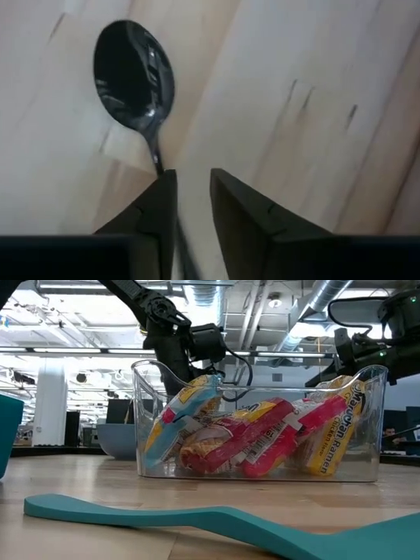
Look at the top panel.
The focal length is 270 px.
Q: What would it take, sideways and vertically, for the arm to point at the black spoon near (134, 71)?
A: left: 2.8 centimeters; up: 4.1 centimeters
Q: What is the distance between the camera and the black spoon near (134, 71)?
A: 12.2 centimeters
